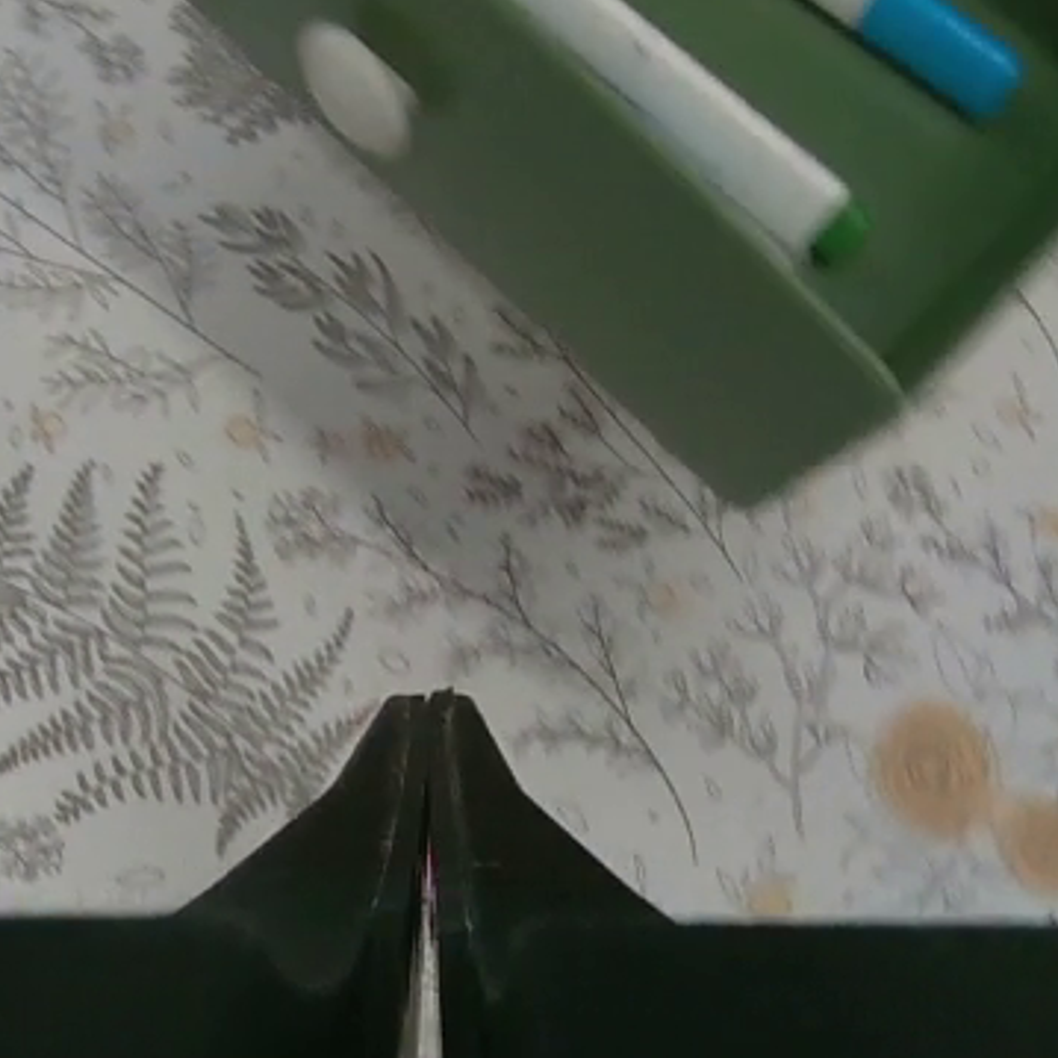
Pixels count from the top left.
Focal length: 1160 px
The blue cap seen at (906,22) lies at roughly 212 mm from the camera.
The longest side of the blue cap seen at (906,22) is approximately 30 mm.
